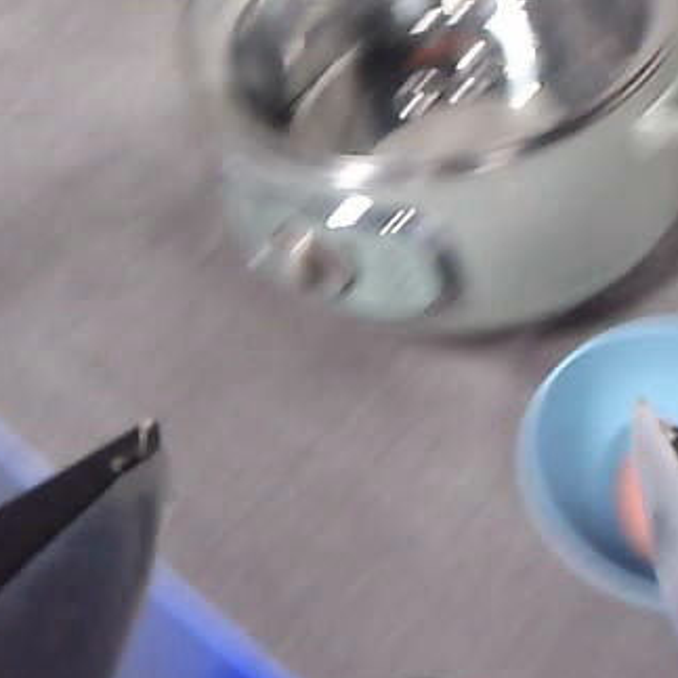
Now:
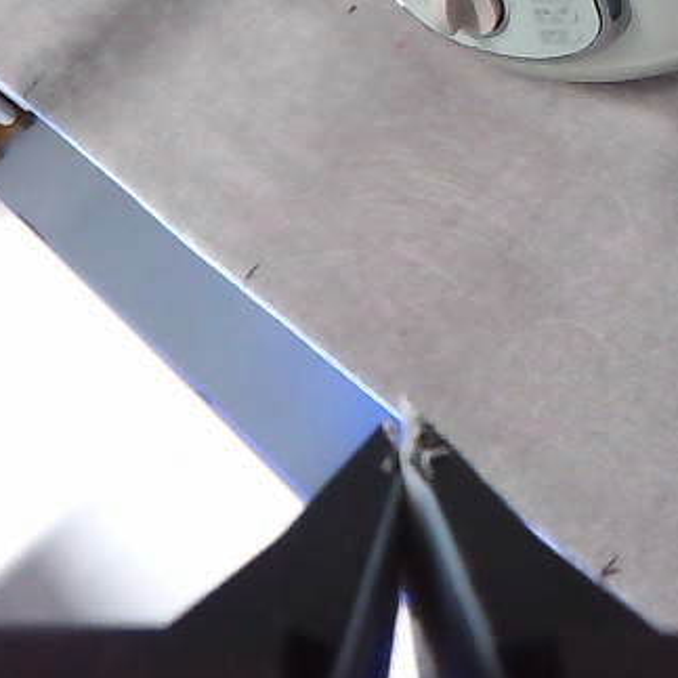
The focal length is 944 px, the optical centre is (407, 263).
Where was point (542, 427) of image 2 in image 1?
[383, 670]
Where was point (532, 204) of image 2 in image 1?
[377, 445]
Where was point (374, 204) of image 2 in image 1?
[226, 441]
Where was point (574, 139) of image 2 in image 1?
[416, 385]
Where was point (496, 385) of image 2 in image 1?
[339, 627]
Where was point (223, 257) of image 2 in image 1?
hidden
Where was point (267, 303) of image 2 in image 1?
hidden
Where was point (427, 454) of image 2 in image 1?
on the gripper
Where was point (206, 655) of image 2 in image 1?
on the gripper
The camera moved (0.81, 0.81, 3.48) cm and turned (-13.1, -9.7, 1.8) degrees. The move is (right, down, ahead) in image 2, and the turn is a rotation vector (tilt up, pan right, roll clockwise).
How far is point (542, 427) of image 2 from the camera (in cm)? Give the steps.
In image 1: (383, 670)
Lens distortion: small
Without the rotation = (383, 670) rotated by (13.1, 9.7, -1.8) degrees = (549, 434)
Parallax in x = 549 - 542 = 7 px, too small to triangulate
Estimated depth ≈ 38.0 cm
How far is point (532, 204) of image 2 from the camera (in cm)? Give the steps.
In image 1: (377, 445)
Lens distortion: small
Without the rotation = (377, 445) rotated by (13.1, 9.7, -1.8) degrees = (540, 225)
Parallax in y = 225 - 204 = 21 px
Pixels from centre = 225 - 263 = -38 px
Depth = (focal length * move down - pixels from centre * move ahead) / parallax = (944 * 0.81 - (-38) * 3.48) / 21 = (764.64 - (-132.24)) / 21 = 896.88 / 21 = 42.7 cm
